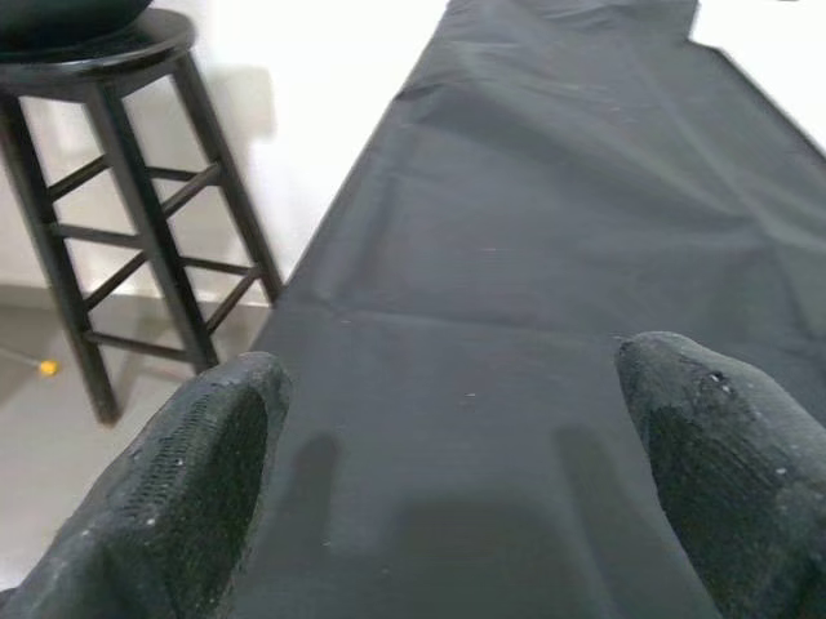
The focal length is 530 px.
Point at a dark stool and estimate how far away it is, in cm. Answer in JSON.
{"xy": [93, 74], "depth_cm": 54.1}
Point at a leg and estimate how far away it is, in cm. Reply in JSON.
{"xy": [84, 353], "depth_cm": 88.2}
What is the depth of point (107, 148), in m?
0.62
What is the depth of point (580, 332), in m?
0.19
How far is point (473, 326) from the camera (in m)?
0.19
